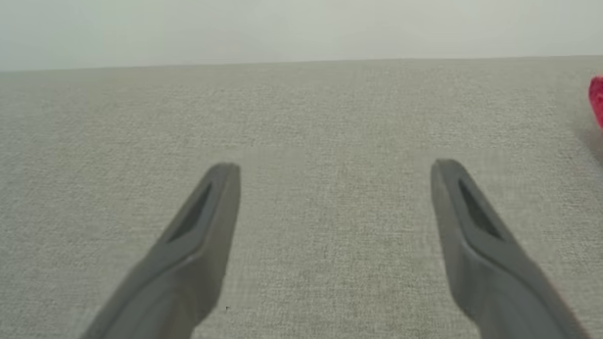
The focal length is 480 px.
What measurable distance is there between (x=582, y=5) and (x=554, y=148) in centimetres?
35.7

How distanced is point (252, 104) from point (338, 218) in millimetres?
159

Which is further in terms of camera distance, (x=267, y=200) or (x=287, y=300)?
(x=267, y=200)

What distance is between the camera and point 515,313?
70 millimetres

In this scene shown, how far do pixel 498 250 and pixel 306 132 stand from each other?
268 mm

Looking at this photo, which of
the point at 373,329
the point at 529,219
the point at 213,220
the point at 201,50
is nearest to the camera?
the point at 213,220

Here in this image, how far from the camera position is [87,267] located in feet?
0.86

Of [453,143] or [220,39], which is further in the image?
[220,39]

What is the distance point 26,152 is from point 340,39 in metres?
0.39

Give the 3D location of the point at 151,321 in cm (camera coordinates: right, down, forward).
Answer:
(-2.2, 2.2, 7.3)

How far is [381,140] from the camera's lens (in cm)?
32.7

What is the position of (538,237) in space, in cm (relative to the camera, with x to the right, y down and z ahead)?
(12.6, 3.6, 24.1)

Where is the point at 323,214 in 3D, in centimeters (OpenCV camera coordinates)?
(1.3, 2.5, 27.3)

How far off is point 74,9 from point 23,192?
42.2cm

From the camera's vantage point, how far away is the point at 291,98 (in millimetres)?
397

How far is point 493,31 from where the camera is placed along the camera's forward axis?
0.58 m

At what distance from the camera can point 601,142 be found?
30.2cm

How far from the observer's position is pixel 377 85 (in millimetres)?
405

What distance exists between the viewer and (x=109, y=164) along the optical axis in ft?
1.09

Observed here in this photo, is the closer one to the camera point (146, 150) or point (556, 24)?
point (146, 150)

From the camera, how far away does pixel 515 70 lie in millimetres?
415

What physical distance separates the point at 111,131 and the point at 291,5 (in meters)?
0.32

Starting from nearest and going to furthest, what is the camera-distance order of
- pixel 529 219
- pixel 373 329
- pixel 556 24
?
1. pixel 373 329
2. pixel 529 219
3. pixel 556 24
